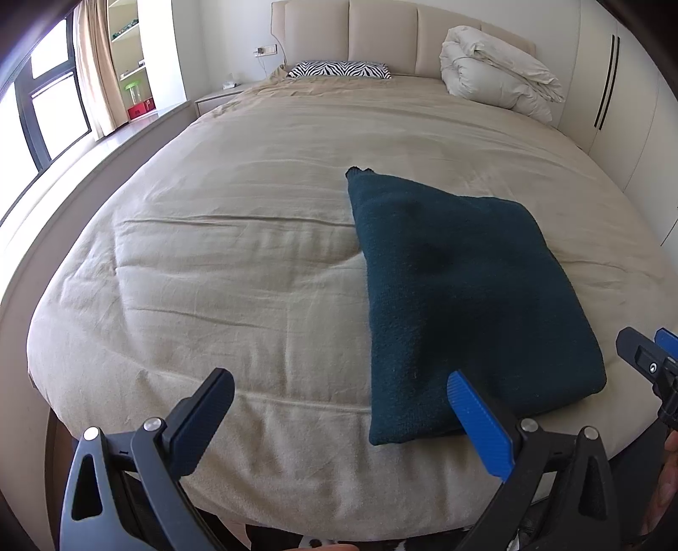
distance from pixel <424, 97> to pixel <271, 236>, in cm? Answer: About 98.1 centimeters, straight-line.
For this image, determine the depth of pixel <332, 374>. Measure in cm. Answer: Approximately 19.3 centimeters.
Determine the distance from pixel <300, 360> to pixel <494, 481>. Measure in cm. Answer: Around 18.9 centimeters.
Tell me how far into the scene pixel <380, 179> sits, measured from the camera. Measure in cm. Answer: Looks like 28.7 centimeters.
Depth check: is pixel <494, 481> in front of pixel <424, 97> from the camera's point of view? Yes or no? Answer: Yes
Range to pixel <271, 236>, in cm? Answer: Close to 28.0 centimeters.
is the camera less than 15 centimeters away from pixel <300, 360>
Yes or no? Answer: No
